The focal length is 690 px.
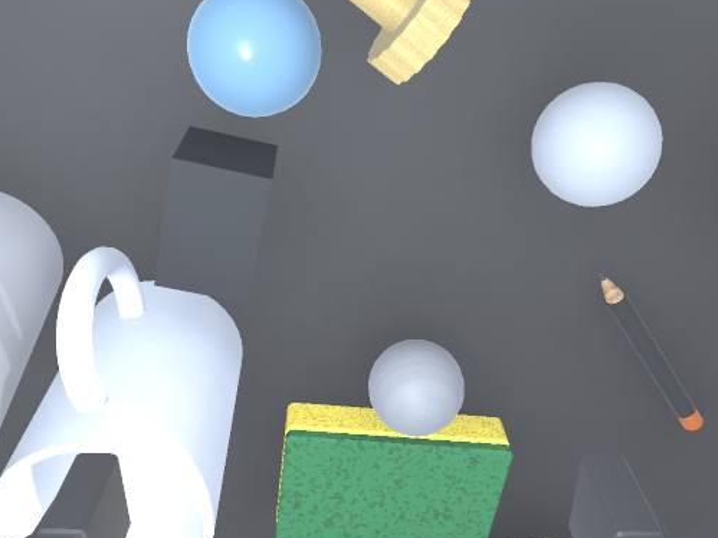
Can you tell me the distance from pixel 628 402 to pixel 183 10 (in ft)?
0.838

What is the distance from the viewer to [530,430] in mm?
331

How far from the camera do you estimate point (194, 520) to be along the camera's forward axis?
24.3 centimetres

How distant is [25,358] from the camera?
0.226 meters

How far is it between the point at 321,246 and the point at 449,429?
0.338 ft

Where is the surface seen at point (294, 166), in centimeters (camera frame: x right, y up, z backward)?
(-2.5, 3.9, -26.3)

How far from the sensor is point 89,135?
9.95 inches

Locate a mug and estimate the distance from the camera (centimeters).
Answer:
(137,413), 21.2 centimeters

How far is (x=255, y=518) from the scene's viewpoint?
349 mm

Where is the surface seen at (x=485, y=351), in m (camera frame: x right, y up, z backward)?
(0.056, -0.037, -0.308)

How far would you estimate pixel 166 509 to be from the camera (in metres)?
0.258

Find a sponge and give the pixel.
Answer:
(389, 482)

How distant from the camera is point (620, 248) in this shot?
0.287 meters

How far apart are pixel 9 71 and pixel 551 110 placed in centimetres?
19.0

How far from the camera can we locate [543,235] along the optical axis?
0.283m

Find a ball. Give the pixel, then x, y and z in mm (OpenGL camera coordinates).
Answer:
(596,144), at (76, 40, -223)

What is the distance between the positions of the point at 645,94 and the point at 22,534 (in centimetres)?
26.5
